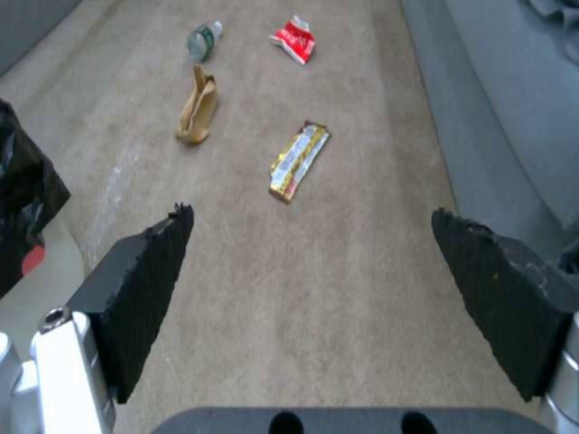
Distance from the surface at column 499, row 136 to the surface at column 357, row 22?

About 70.8 centimetres.

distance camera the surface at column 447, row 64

About 65.7 centimetres.

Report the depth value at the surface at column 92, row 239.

About 57.0 centimetres.

